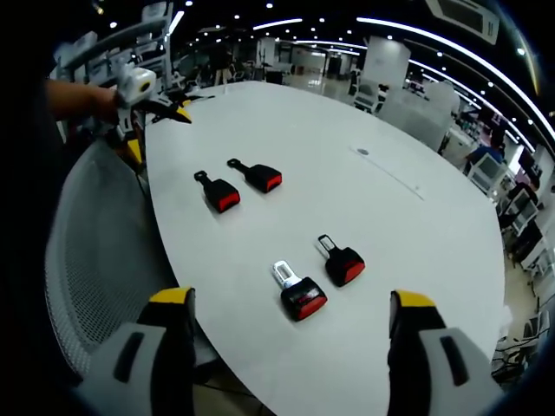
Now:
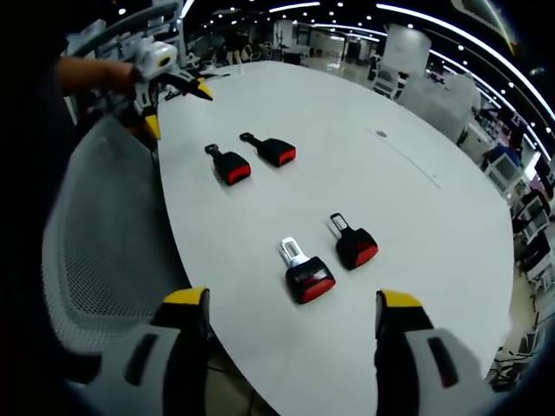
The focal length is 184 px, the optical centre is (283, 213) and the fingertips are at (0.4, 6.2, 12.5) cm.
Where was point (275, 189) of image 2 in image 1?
[263, 215]
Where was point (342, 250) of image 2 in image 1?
[331, 268]
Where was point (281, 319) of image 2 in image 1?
[279, 335]
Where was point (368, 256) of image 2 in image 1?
[356, 272]
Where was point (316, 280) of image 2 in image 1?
[309, 298]
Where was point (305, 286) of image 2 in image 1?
[299, 305]
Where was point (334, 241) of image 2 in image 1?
[323, 261]
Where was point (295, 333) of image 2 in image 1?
[292, 347]
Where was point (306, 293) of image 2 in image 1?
[301, 311]
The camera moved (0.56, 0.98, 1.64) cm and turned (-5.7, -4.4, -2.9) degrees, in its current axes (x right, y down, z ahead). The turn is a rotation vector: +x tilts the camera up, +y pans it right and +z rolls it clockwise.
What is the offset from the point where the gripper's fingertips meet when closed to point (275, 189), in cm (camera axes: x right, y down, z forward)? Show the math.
Same point in image 1: (263, 215)
Lens distortion: small
Without the rotation = (263, 215) rotated by (5.7, 4.4, 2.9) degrees = (278, 196)
Shift in y = 196 − 189 = 7 px, too small to triangulate
Depth ≈ 31.5 cm
Right of the camera = (x − centre x) × depth ÷ focal length = (275 − 283) × 31.5 ÷ 184 = -1.4 cm
Down from the camera = (y − centre y) × depth ÷ focal length = (189 − 213) × 31.5 ÷ 184 = -4.1 cm
From the fingertips = (right, down, depth) − fingertips = (-1.4, -4.1, 31.5) − (0.4, 6.2, 12.5) = (-1.8, -10.3, 19.0) cm
Would the fingertips close on that exact spot? no
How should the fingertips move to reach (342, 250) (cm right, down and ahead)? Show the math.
Same point in image 1: (331, 268)
Lens distortion: small
Without the rotation = (331, 268) rotated by (5.7, 4.4, 2.9) degrees = (343, 252)
Shift in y = 252 − 250 = 2 px, too small to triangulate
Depth ≈ 23.8 cm
Right of the camera ≈ 8.2 cm
Down from the camera ≈ 5.0 cm
From the fingertips = (right, down, depth) − fingertips = (8.2, 5.0, 23.8) − (0.4, 6.2, 12.5) = (7.8, -1.2, 11.3) cm
Would the fingertips close on that exact spot? no
